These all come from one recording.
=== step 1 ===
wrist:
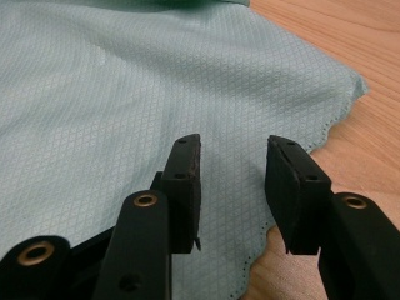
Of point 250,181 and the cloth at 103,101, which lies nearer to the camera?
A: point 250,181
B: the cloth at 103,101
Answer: A
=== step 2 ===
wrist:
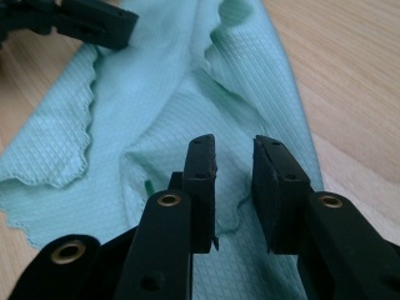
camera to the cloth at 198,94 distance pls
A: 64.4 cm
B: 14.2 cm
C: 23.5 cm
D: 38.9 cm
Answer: B
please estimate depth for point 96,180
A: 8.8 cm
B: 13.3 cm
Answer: B
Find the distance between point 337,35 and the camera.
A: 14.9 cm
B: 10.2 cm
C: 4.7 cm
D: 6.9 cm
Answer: A
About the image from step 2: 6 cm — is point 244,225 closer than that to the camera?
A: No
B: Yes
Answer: A
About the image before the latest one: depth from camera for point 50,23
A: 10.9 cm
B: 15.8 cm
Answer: B
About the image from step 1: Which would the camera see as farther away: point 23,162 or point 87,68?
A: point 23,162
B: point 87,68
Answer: B
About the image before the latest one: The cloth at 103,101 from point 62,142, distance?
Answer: 2.6 cm
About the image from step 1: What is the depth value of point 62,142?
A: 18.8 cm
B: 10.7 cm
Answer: B
